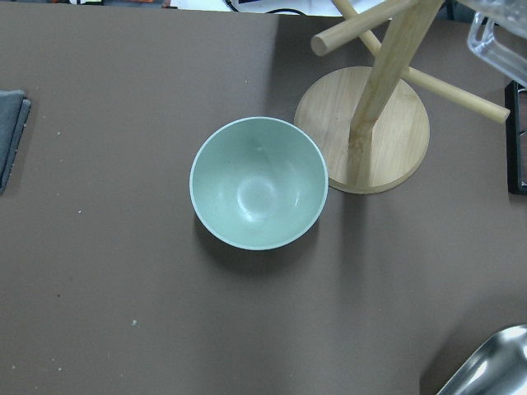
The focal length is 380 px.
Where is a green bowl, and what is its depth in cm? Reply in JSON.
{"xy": [258, 173], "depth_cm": 41.9}
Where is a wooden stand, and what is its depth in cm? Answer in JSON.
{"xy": [365, 118], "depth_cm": 38.2}
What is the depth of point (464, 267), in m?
0.396
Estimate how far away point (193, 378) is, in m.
0.383
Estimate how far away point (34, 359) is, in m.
0.396
